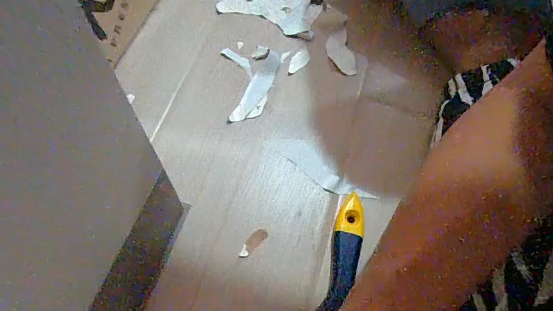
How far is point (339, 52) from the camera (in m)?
0.451
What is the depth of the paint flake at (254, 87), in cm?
42.7
